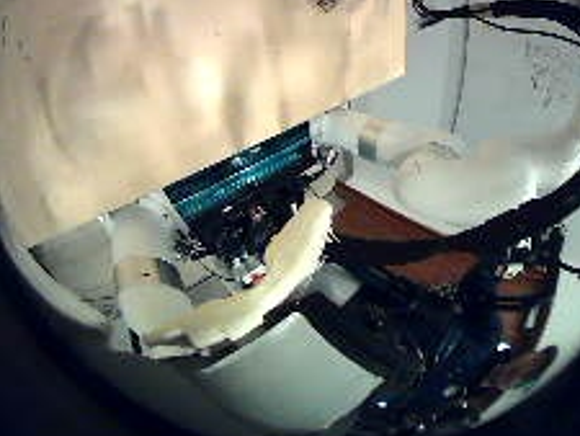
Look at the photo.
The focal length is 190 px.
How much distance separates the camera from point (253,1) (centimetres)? 15.2
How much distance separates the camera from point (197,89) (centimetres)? 21.1
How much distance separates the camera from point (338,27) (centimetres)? 24.1
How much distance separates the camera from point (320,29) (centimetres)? 22.9
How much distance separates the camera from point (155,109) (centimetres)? 20.3
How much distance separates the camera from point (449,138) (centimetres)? 23.4
